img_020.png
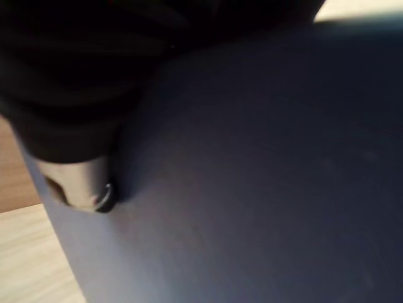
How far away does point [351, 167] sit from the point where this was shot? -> Approx. 43 mm.
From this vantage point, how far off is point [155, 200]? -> Approx. 79 mm.
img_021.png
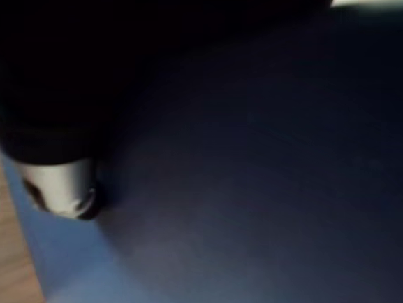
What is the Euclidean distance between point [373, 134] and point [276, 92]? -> Approx. 20 mm.
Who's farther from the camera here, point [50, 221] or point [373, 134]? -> Point [50, 221].
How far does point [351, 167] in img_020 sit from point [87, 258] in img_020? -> Approx. 147 mm.
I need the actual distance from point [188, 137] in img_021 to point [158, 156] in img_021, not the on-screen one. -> Approx. 13 mm.
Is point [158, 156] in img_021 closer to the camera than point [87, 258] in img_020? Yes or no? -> Yes.
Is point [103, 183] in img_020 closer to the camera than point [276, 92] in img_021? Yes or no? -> No.
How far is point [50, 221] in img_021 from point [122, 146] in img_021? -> Approx. 82 mm.
